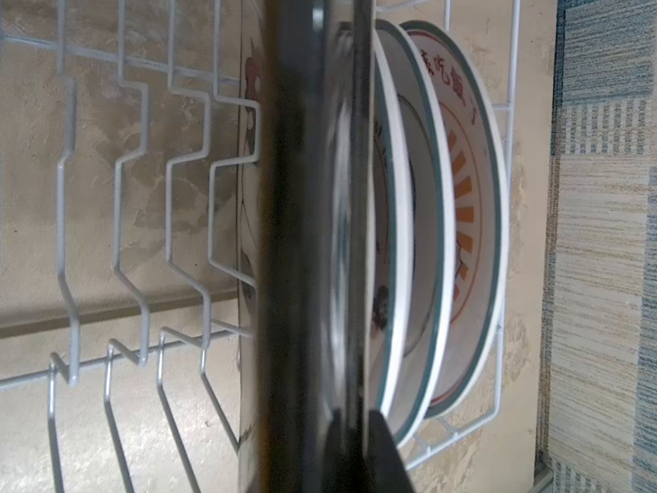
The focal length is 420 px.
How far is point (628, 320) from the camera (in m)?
0.554
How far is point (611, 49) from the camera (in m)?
0.565
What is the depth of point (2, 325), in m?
0.209
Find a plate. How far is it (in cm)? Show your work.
Position in the image: (483, 164)
Opposite edges: (450, 37), (472, 385)
Apparent size = √((472 − 450)² + (385 − 37)²) = 349 px
Physical size ≈ 13.4 cm
Depth = focal length × physical size / apparent size = 420 × 13.4 / 349 = 16.1 cm
